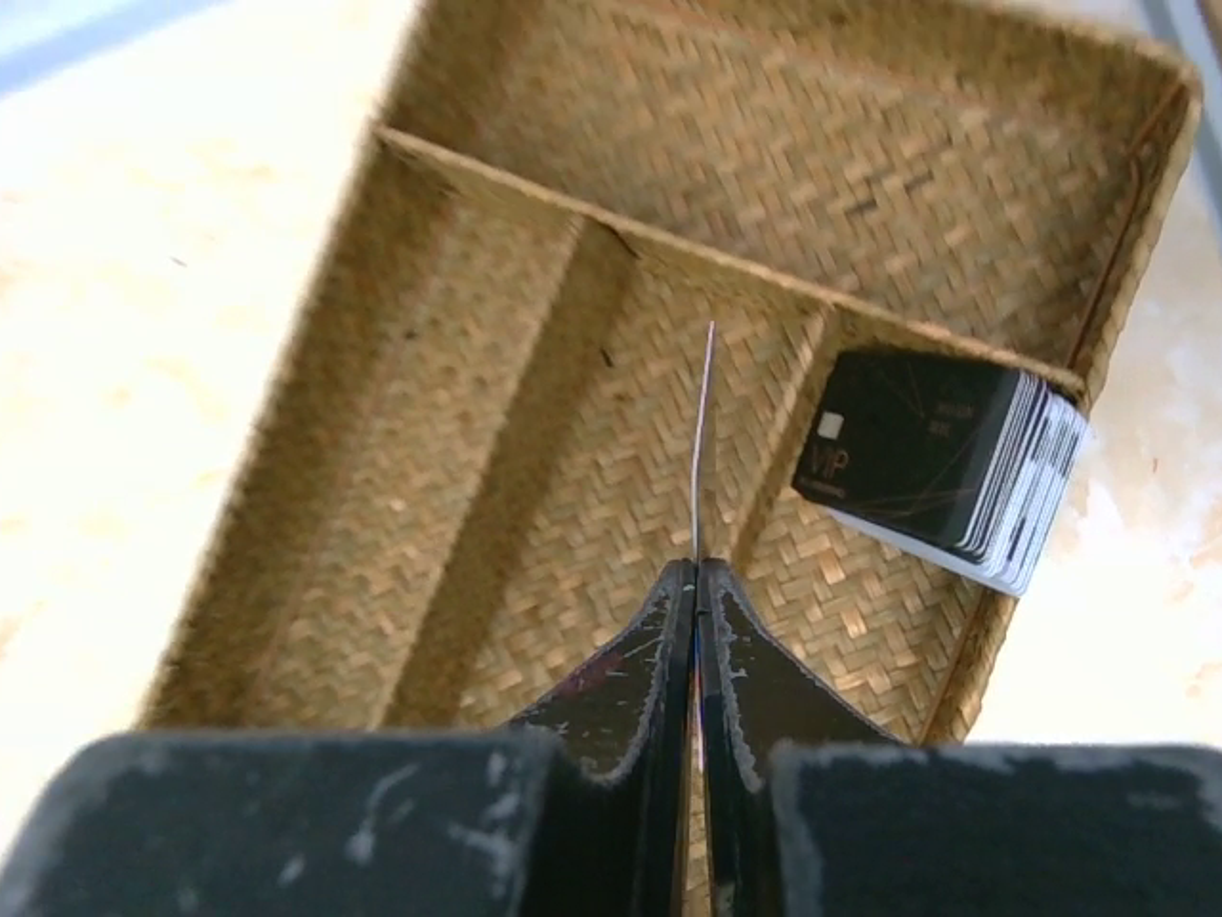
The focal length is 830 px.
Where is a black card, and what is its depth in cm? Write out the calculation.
Location: (907, 421)
Edge pixels: (874, 521), (930, 357)
Size in the image = √((930 - 874)² + (521 - 357)²) = 173 px
Real size ≈ 5.5 cm
Depth = focal length · real size / size in the image = 830 · 5.5 / 173 = 26.4 cm
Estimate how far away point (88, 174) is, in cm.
37.4
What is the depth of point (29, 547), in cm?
36.6
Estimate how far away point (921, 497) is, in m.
0.252
